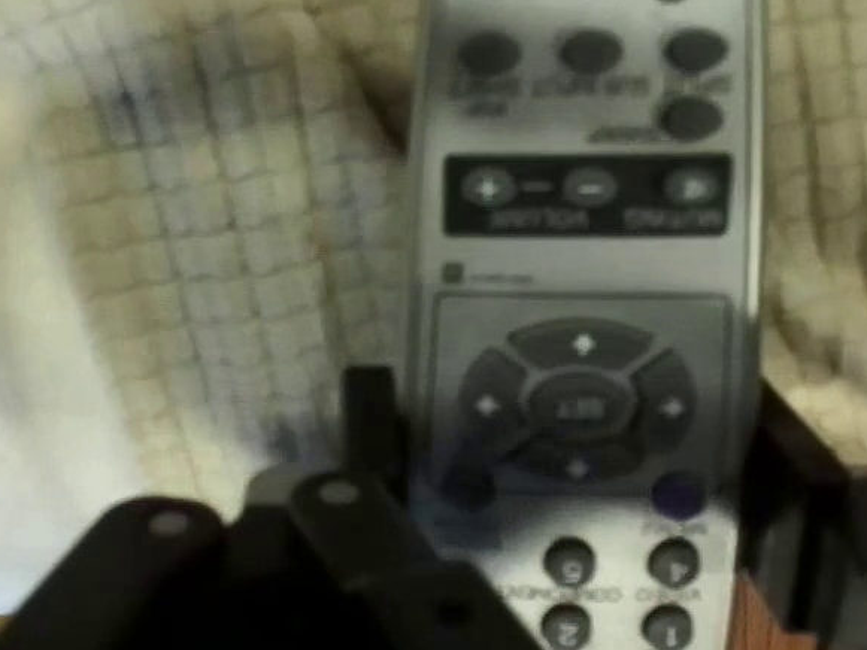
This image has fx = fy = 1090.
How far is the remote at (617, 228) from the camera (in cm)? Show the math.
Real span ≈ 4.4 cm
Edges: (414, 224), (760, 231)
Span in the image = sqrt((760 - 414)^2 + (231 - 224)^2) = 346 px
Distance from the camera = focal length * real span / span in the image = 1090 * 4.4 / 346 = 13.9 cm
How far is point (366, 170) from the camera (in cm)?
15.4
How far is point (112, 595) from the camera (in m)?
0.10
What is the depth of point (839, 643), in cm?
11.3
